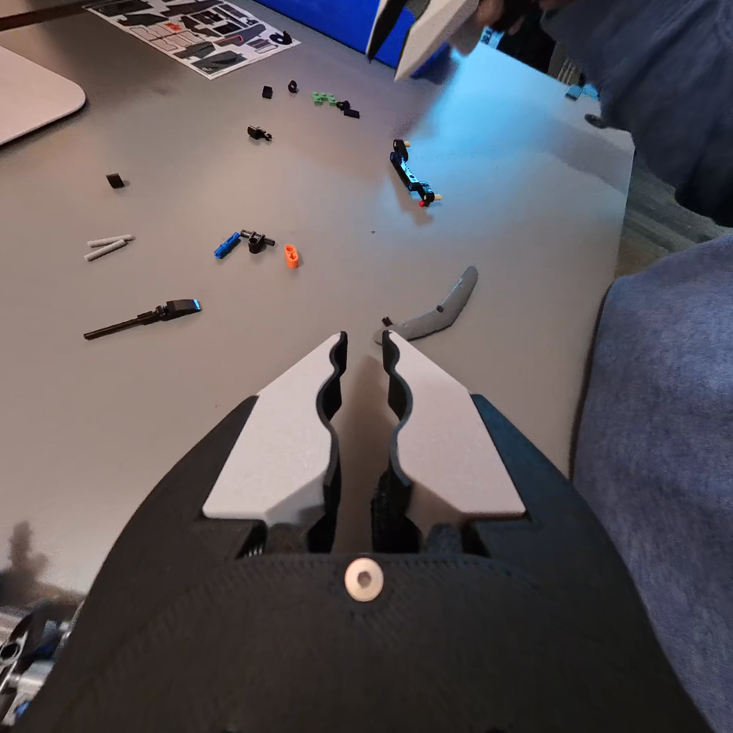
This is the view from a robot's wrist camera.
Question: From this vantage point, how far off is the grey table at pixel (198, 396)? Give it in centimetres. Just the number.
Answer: 16.8

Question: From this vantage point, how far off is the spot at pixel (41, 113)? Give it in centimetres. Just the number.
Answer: 23.1

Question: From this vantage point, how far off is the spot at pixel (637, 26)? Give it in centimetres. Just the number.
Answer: 24.2

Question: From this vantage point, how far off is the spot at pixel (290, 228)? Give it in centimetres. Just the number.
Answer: 23.6

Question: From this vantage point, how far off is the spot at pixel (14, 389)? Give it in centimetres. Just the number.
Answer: 15.2

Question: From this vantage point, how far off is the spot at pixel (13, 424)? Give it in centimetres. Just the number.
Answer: 14.6

